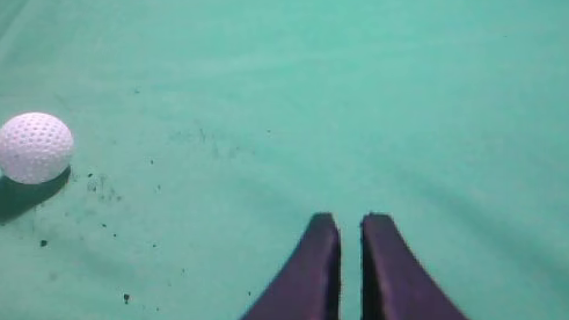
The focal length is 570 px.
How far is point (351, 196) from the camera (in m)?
0.29
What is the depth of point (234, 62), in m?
0.41
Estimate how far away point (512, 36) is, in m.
0.39
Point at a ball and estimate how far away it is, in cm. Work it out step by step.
Pixel: (34, 146)
Edges: (34, 113), (34, 184)
Span in pixels = 184 - 113 = 71 px
Physical span ≈ 4.0 cm
Depth = focal length * physical span / span in pixels = 570 * 4.0 / 71 = 32.1 cm
